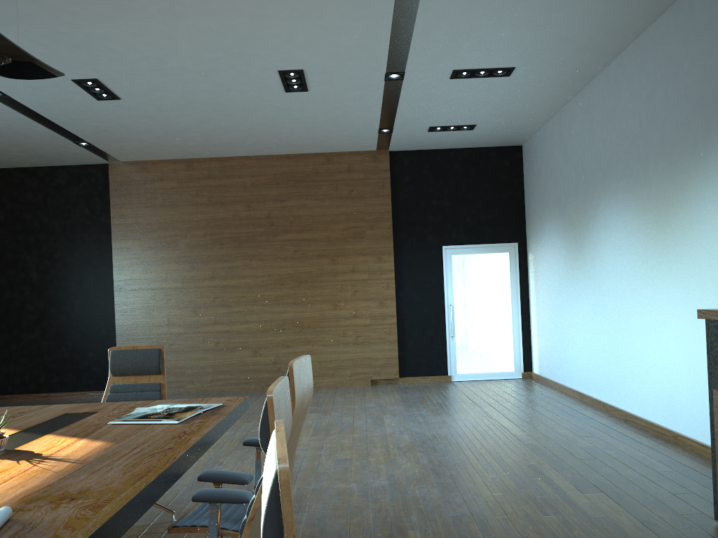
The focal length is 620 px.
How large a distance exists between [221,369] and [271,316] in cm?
114

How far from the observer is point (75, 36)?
528 cm

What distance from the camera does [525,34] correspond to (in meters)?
5.64

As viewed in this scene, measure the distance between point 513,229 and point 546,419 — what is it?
4.07 meters

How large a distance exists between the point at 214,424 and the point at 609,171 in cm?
526

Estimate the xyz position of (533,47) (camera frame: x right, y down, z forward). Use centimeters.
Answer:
(167, -240, 594)

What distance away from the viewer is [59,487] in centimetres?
207

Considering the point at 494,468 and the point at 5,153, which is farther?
the point at 5,153

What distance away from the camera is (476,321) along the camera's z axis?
9919 mm

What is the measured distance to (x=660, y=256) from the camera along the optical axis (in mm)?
5562

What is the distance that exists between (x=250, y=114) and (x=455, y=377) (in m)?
5.07

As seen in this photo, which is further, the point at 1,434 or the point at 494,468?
the point at 494,468

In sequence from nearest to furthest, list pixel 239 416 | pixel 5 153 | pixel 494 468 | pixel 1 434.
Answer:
pixel 1 434 → pixel 239 416 → pixel 494 468 → pixel 5 153

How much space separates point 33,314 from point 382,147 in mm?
6127

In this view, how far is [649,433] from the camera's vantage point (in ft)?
19.1

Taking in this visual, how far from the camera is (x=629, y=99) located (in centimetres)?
605

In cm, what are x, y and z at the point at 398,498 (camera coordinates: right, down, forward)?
(27, 138, 426)

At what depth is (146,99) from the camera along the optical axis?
22.7 ft

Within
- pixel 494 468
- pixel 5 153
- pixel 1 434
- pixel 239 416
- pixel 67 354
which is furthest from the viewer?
pixel 67 354

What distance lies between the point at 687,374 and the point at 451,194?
5.38 metres

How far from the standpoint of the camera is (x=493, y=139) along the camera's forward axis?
9.41 meters

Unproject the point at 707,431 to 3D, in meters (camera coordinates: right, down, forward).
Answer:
(2.77, 1.07, 4.94)

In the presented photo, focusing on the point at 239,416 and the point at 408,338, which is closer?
the point at 239,416
